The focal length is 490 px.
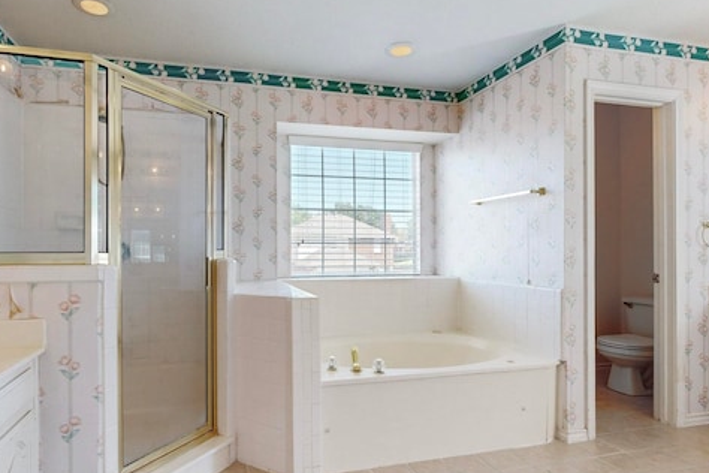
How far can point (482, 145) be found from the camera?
11.6 feet

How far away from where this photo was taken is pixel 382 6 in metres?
2.50

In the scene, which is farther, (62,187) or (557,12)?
(557,12)

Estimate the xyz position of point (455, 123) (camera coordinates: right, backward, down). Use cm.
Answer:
(81, -390, -90)

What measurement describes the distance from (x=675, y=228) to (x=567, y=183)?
0.83m

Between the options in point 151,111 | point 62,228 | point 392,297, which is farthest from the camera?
point 392,297

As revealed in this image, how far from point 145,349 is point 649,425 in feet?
9.54

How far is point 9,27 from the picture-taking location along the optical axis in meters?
2.75

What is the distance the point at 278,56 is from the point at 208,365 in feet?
6.36

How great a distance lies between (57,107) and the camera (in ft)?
7.12

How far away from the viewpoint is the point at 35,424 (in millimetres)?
1681

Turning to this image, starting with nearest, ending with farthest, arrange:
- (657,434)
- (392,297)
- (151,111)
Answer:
1. (151,111)
2. (657,434)
3. (392,297)

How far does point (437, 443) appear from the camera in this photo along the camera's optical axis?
251 cm

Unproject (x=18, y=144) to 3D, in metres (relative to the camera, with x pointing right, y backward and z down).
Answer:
(-1.59, -2.40, -0.43)

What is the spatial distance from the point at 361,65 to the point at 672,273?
2364mm

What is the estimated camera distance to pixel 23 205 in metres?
2.07

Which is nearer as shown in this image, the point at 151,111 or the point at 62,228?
the point at 62,228

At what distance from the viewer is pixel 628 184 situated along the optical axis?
4.38m

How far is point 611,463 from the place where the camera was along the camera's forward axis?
239cm

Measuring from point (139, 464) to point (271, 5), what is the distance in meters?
2.22

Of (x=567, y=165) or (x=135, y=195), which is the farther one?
(x=567, y=165)

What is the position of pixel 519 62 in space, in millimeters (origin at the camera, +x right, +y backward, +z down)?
(1047, -3088, -1099)

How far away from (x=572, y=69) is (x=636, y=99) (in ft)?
1.66
